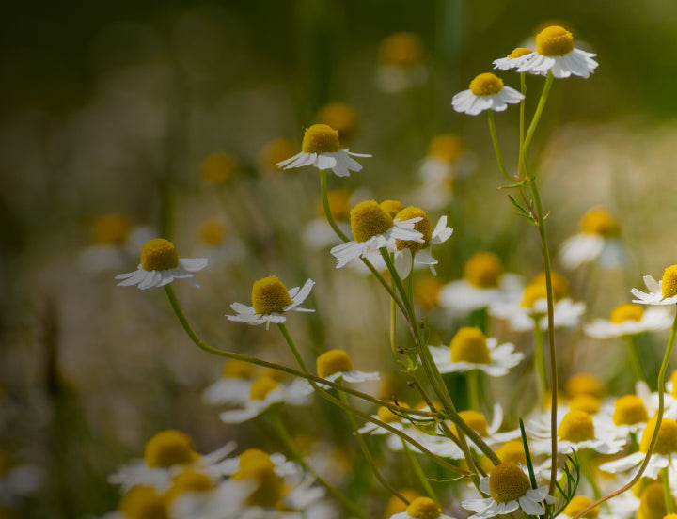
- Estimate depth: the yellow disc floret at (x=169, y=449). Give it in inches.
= 8.6
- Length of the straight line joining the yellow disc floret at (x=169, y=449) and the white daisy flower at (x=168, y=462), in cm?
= 0.2
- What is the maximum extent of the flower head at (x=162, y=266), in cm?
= 1.6
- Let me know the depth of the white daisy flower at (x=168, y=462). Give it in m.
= 0.219
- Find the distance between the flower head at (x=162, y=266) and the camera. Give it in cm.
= 20.9
